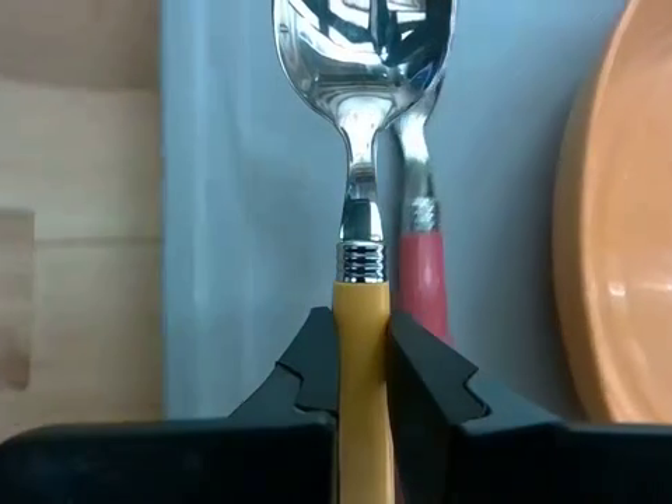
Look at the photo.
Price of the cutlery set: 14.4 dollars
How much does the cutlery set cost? 14.4 dollars
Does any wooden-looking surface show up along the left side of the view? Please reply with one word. Yes
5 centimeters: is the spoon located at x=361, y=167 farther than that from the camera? yes
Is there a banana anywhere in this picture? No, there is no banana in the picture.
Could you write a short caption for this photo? A black gripper holds a yellow-handled spoon above a gray surface, near an orange dish.
